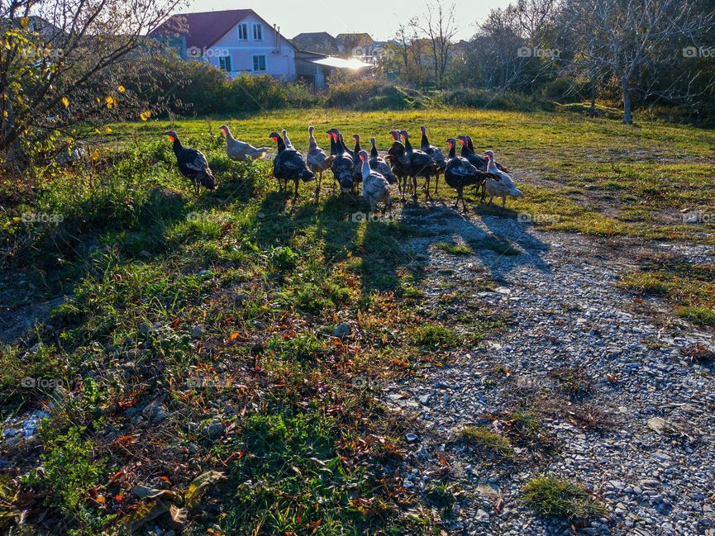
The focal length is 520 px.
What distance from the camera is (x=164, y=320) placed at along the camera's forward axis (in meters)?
5.39

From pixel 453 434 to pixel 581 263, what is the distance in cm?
407

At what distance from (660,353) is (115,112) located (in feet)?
29.4

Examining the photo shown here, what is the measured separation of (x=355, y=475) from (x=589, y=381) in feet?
7.62

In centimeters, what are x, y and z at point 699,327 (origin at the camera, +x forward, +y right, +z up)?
(541, 355, -62)

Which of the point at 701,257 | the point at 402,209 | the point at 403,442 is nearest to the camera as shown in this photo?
the point at 403,442

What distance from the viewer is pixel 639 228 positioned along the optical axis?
28.1ft

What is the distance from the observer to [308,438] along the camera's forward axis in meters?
3.99

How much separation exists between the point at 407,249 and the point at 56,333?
4523 mm

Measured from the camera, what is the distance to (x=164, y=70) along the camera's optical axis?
12082 mm

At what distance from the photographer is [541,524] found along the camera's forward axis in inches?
130

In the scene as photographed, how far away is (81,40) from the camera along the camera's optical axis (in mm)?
8699

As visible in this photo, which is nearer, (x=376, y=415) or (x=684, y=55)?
(x=376, y=415)

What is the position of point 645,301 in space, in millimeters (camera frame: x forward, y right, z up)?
(6014, 3325, -381)

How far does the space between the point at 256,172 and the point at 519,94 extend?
27.0 metres

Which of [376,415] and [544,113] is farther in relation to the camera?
[544,113]

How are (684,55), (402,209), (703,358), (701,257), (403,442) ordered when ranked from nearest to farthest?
(403,442) < (703,358) < (701,257) < (402,209) < (684,55)

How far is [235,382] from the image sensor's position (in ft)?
14.9

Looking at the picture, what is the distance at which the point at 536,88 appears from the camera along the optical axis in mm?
35072

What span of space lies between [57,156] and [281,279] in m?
6.07

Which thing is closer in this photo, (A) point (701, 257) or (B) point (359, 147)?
(A) point (701, 257)

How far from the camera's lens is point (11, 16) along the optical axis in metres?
7.94

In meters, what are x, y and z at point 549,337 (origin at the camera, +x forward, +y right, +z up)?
(5.29, 1.94, -0.70)
